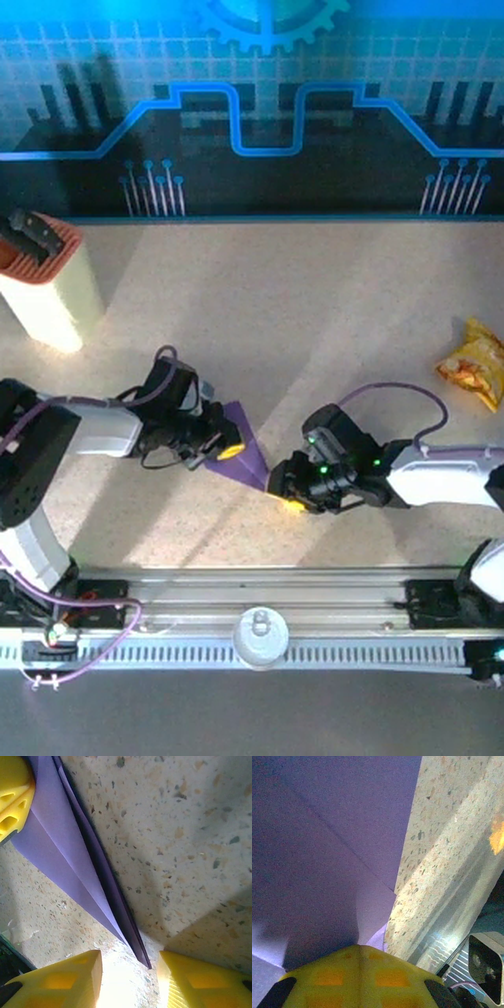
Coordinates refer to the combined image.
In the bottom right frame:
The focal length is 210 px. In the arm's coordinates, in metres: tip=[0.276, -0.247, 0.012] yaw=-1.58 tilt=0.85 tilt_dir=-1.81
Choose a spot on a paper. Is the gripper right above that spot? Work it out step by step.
Paper: at (294, 856)
Spot straight below the gripper: (353, 951)
Offset right in the image ≈ -0.019 m
Offset up in the image ≈ 0.058 m
Image right, in the arm's axes = (cos(yaw), sin(yaw)) = (cos(-1.58), sin(-1.58)) = (-0.009, -1.000)
Image up, in the arm's axes = (-sin(yaw), cos(yaw)) = (1.000, -0.009)
Move = offset right · image right + offset up · image up = -0.019 · (-0.009, -1.000) + 0.058 · (1.000, -0.009) = (0.058, 0.018) m
Goal = tip + move = (0.276, -0.247) + (0.058, 0.018) = (0.334, -0.229) m
Length of the move = √(0.058² + 0.018²) = 0.061 m
Lined up (within 0.02 m)? 0.061 ≥ 0.02, so no
